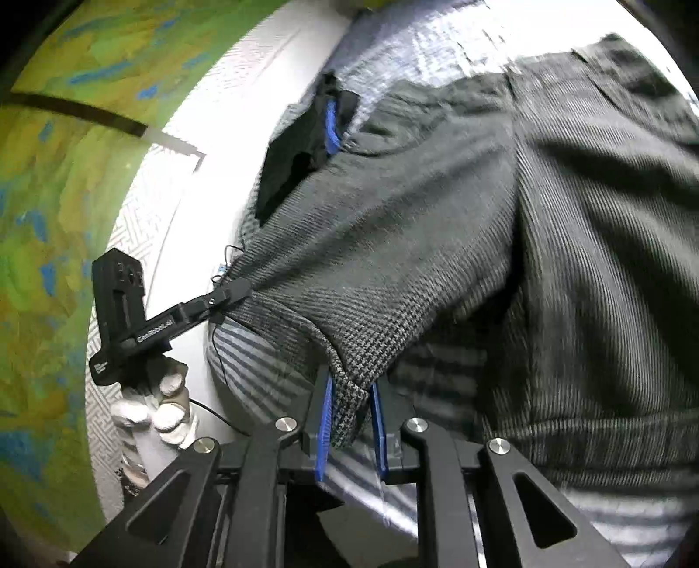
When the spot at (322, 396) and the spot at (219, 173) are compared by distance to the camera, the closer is the spot at (322, 396).
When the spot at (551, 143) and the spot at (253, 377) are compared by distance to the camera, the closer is the spot at (551, 143).
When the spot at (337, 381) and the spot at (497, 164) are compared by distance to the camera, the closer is the spot at (337, 381).
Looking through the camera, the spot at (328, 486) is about 0.227 m away.
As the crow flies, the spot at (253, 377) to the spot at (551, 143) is 0.487 m.
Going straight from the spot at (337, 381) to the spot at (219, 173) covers 0.812 m.
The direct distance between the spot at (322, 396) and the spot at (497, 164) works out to 0.160 m.
